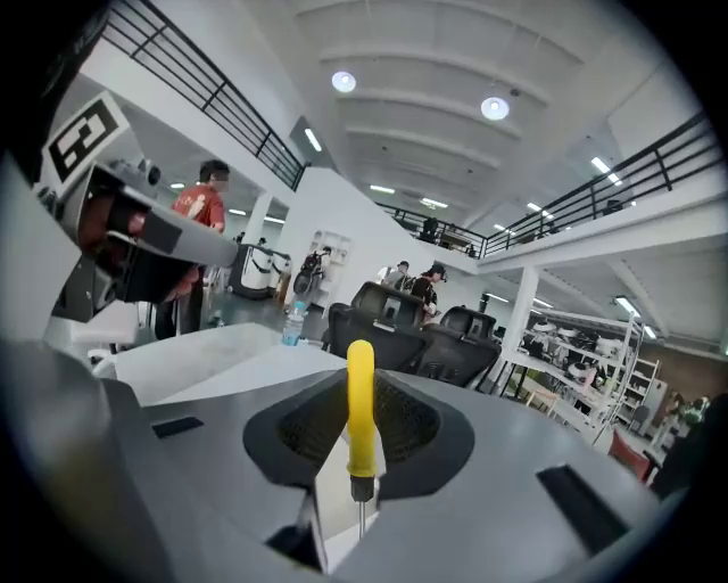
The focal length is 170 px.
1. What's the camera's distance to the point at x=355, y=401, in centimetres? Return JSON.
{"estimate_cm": 10.0}
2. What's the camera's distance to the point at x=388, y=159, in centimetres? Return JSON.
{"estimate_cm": 541.5}
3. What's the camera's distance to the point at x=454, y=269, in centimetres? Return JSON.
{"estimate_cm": 525.2}
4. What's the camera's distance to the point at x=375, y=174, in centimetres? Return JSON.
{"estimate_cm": 644.9}
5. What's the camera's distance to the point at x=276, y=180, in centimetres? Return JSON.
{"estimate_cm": 347.0}
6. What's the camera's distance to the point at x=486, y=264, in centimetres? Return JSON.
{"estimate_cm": 410.4}
